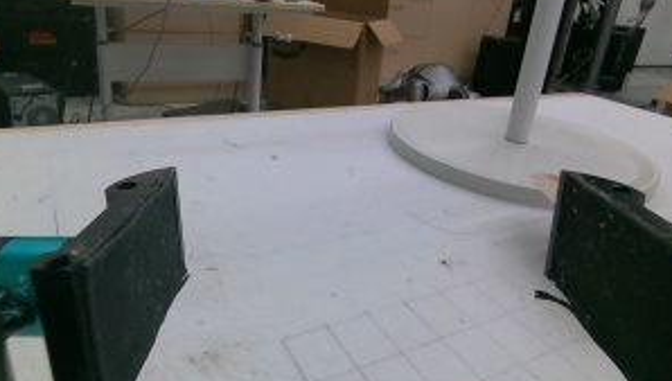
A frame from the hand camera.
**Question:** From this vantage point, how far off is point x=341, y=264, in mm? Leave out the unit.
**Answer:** 241

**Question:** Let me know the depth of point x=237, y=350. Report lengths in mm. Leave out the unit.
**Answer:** 183

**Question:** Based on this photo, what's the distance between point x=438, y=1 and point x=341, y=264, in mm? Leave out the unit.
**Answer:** 3155

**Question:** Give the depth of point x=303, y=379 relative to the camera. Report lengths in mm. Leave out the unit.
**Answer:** 175

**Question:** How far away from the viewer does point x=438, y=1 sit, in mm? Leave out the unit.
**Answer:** 3073

